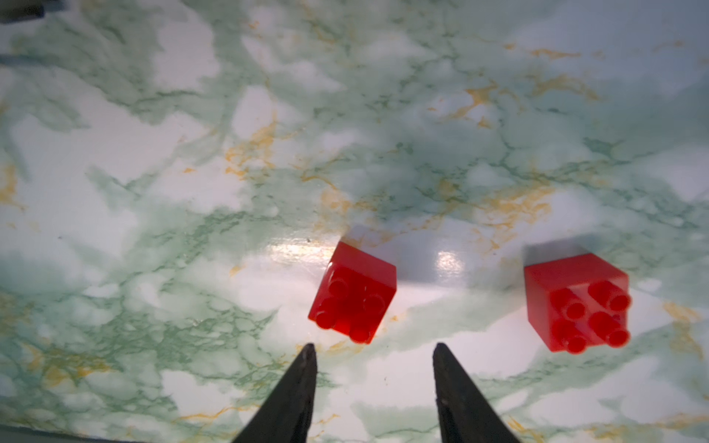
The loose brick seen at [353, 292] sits 0.106 m from the camera.
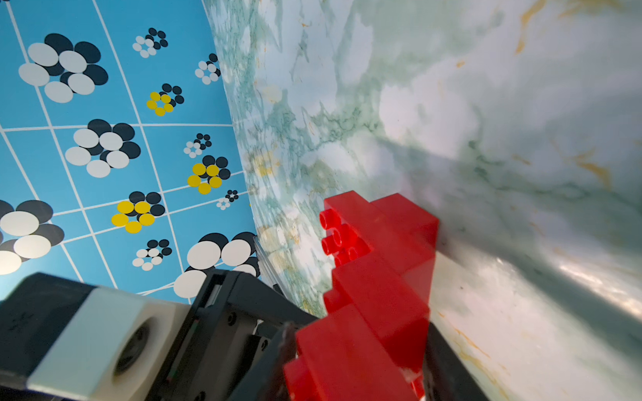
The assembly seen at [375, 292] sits 0.081 m from the camera.
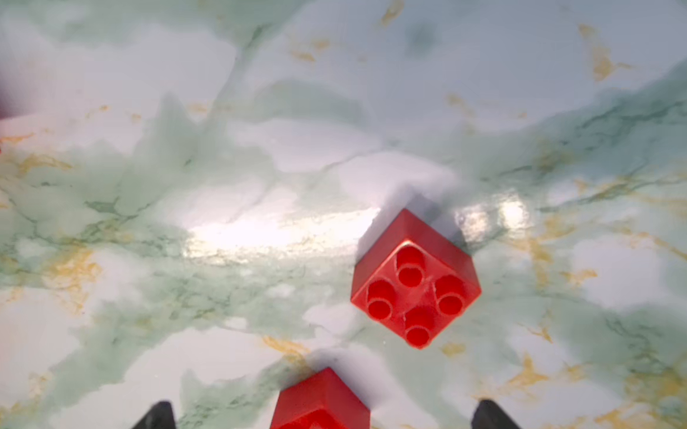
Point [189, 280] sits 0.161 m from the camera.
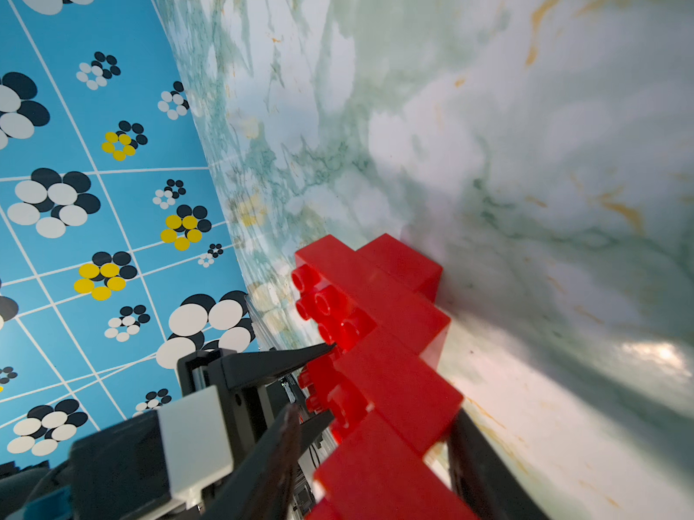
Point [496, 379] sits 0.105 m from the camera.
